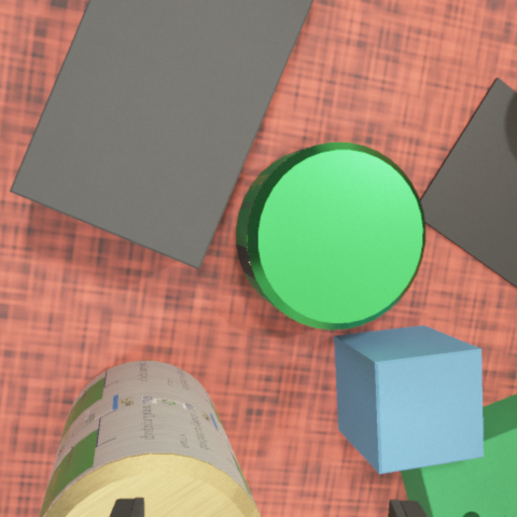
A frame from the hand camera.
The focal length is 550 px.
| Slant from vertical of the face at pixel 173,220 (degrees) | 90 degrees |
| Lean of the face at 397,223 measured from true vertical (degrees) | 90 degrees |
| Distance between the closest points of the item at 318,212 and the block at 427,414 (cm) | 1.1 centimeters |
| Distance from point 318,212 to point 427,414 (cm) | 10.1 centimeters |
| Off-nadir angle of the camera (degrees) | 14 degrees |
